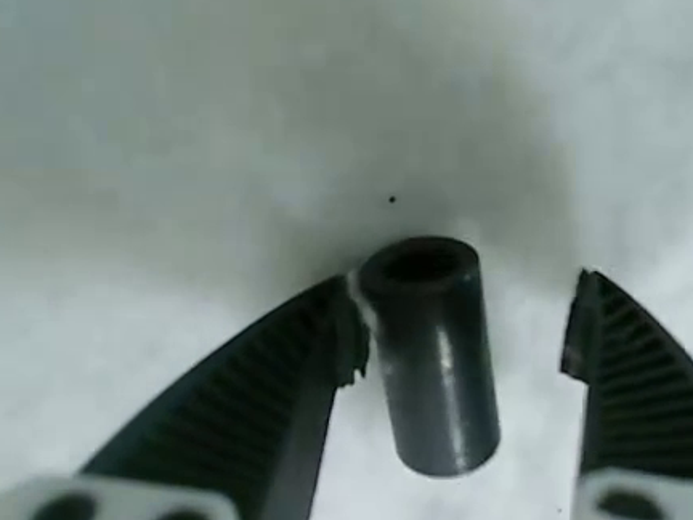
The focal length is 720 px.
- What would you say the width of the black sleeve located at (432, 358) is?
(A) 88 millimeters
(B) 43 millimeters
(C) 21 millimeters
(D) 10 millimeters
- (C)
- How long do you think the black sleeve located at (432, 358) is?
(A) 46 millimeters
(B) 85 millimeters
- (A)
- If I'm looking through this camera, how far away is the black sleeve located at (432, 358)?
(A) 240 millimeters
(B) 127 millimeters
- (B)
